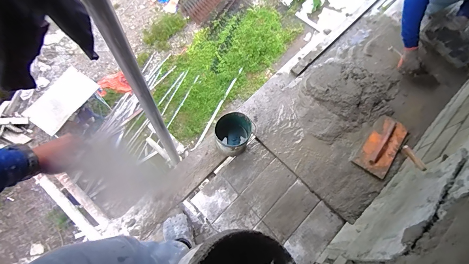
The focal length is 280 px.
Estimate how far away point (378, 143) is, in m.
1.391
